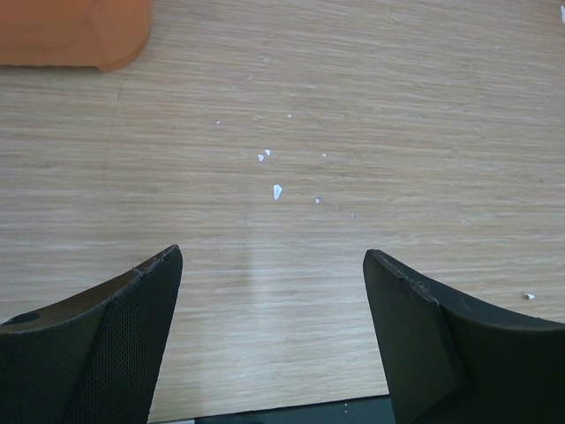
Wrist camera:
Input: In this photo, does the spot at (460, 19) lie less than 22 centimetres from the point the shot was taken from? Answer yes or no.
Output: No
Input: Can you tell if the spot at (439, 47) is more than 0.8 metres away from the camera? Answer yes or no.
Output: No
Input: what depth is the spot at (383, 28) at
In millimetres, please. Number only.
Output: 443
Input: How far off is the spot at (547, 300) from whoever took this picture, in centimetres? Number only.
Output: 43.9
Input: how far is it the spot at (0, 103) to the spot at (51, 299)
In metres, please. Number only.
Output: 0.195
